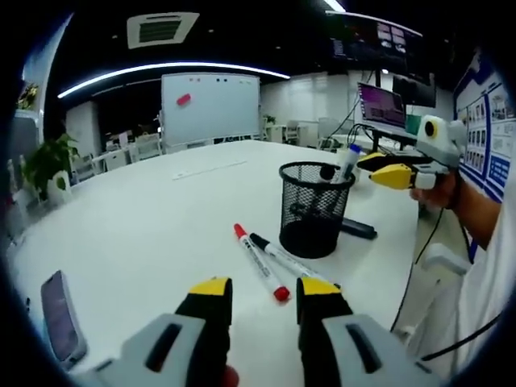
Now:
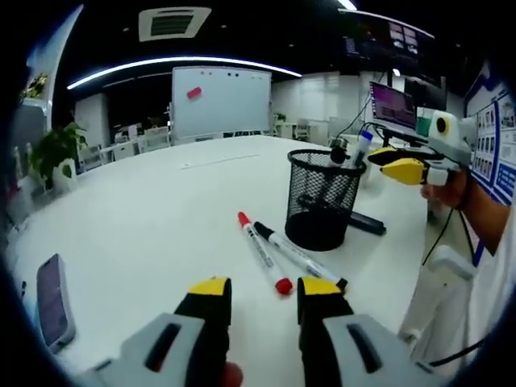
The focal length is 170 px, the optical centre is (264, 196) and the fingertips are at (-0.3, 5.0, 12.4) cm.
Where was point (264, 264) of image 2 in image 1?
[262, 273]
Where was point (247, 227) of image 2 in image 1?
[243, 239]
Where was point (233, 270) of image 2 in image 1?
[232, 274]
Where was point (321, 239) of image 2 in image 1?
[314, 247]
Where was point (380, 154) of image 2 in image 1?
[369, 160]
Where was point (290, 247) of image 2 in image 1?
[285, 256]
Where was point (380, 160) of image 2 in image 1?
[370, 165]
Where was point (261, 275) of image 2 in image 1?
[259, 284]
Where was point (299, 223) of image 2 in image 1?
[293, 232]
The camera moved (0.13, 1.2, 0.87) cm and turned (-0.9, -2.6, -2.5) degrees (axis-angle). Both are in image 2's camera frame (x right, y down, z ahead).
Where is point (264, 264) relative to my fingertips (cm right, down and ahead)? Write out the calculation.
Match in image 1: (262, 273)
Lens distortion: small
With the camera's turn undone = (262, 273) rotated by (0.9, 2.6, 2.5) degrees = (266, 270)
Disparity in y = 270 - 264 = 6 px, too small to triangulate
Estimated depth ≈ 15.8 cm
Right of the camera ≈ 0.1 cm
Down from the camera ≈ 6.7 cm
From the fingertips = (right, down, depth) - fingertips = (0.1, 6.7, 15.8) - (-0.3, 5.0, 12.4) = (0.4, 1.7, 3.4) cm
Between the fingers? no
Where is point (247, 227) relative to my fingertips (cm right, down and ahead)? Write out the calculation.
Match in image 1: (243, 239)
Lens distortion: small
With the camera's turn undone = (243, 239) rotated by (0.9, 2.6, 2.5) degrees = (249, 235)
Disparity in y = 235 - 227 = 8 px, too small to triangulate
Estimated depth ≈ 20.3 cm
Right of the camera = (x - centre x) · depth / focal length = (247 - 264) · 20.3 / 170 = -2.0 cm
Down from the camera = (y - centre y) · depth / focal length = (227 - 196) · 20.3 / 170 = 3.7 cm
From the fingertips = (right, down, depth) - fingertips = (-2.0, 3.7, 20.3) - (-0.3, 5.0, 12.4) = (-1.7, -1.3, 7.9) cm
Between the fingers? no
